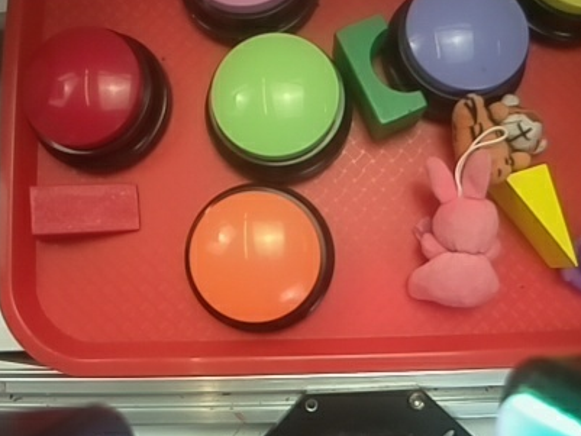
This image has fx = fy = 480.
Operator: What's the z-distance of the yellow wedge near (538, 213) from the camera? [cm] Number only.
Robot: 26
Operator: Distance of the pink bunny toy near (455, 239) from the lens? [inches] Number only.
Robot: 10
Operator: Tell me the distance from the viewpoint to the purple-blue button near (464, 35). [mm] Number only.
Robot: 266
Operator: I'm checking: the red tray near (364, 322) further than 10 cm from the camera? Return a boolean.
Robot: true
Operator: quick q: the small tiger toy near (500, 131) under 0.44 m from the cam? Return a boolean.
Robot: true
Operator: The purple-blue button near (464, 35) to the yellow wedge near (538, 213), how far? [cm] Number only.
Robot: 11
